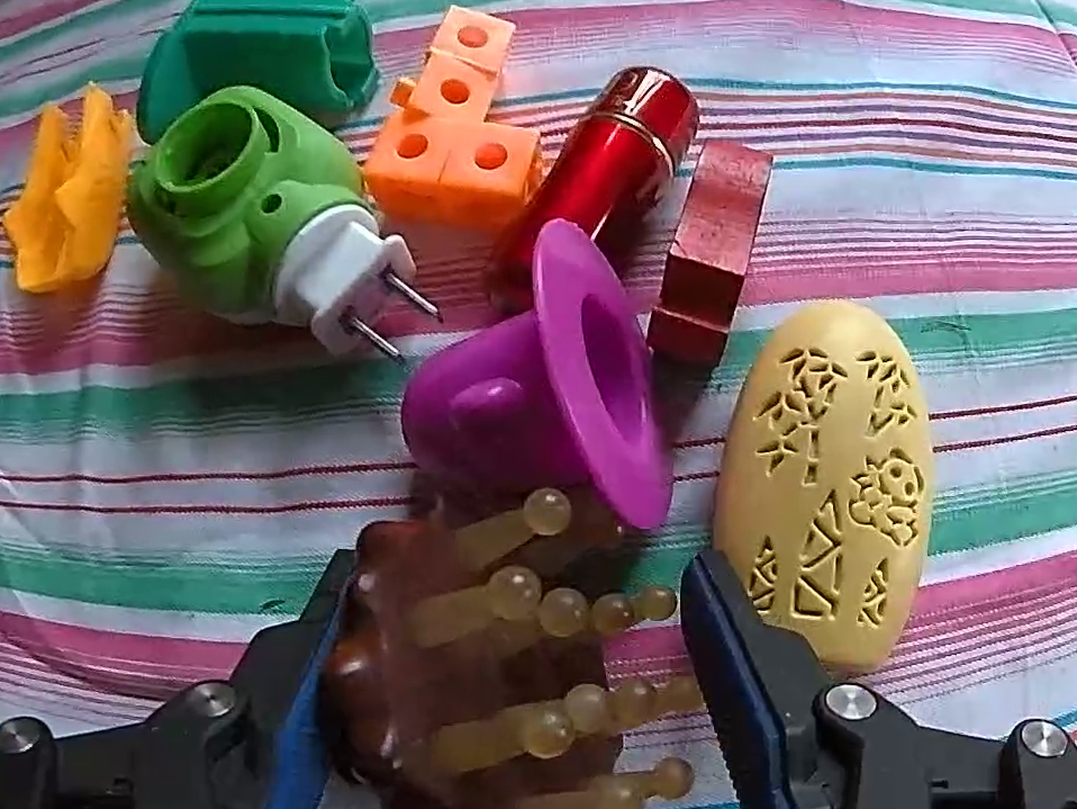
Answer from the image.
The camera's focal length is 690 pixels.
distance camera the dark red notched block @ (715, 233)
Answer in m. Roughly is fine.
about 0.13 m
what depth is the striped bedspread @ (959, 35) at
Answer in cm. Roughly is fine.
about 18 cm
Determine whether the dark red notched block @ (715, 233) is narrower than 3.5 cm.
yep
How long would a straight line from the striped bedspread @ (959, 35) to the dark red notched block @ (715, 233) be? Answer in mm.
about 153 mm
